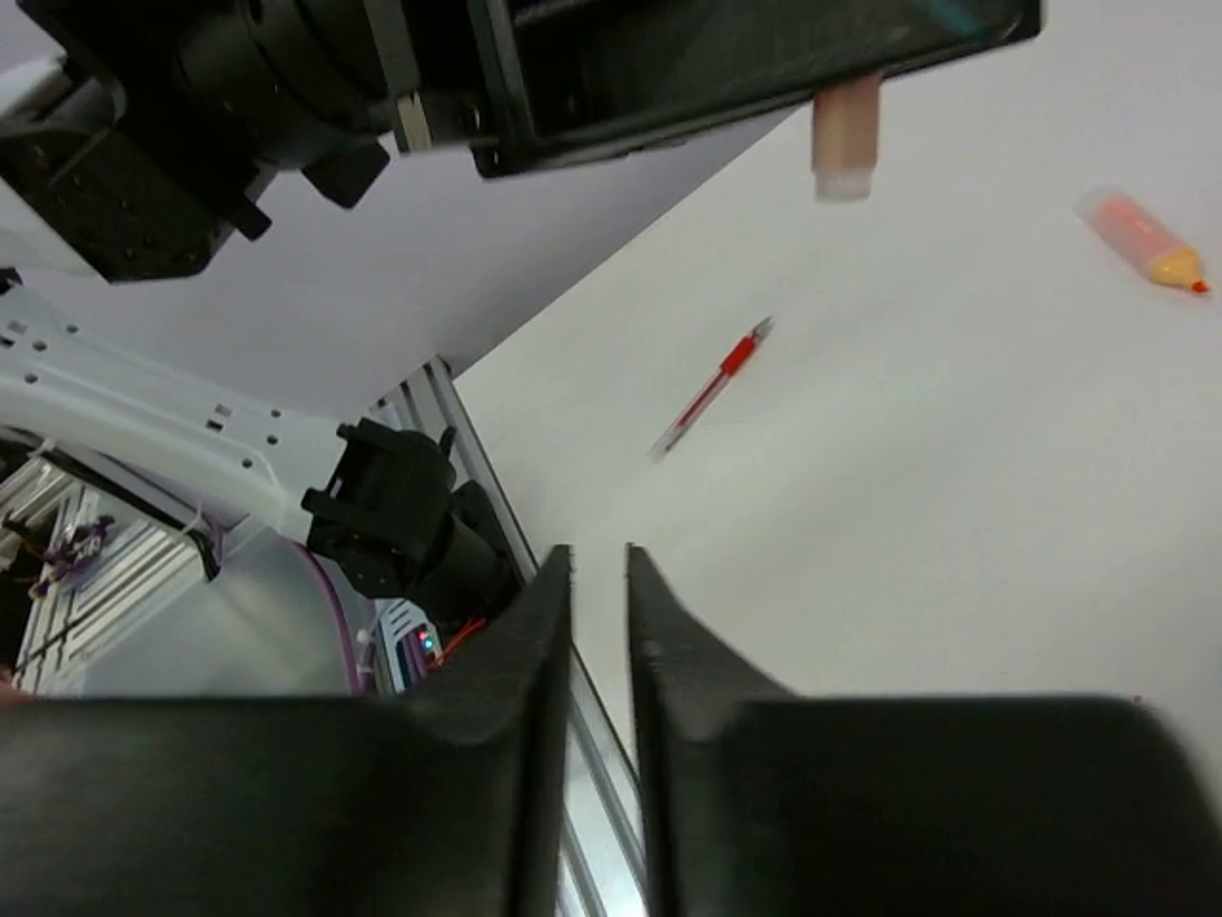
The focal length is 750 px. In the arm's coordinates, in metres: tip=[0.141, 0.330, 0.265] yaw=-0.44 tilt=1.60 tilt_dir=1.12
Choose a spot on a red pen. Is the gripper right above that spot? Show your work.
Red pen: pixel (749, 344)
Where the gripper would land: (882, 860)
Error right in the image ~ -0.007 m
Error up in the image ~ 0.333 m
Image right, in the arm's axes = (cos(yaw), sin(yaw)) = (cos(-0.44), sin(-0.44)) = (0.905, -0.426)
Image up, in the arm's axes = (-sin(yaw), cos(yaw)) = (0.426, 0.905)
Move = error right * image right + error up * image up = -0.007 * (0.905, -0.426) + 0.333 * (0.426, 0.905) = (0.136, 0.304) m
Target = tip + move = (0.141, 0.330) + (0.136, 0.304) = (0.277, 0.634) m
Distance to move = sqrt(0.136**2 + 0.304**2) = 0.333 m
Lined up (within 0.02 m)? 0.333 >= 0.02, so no
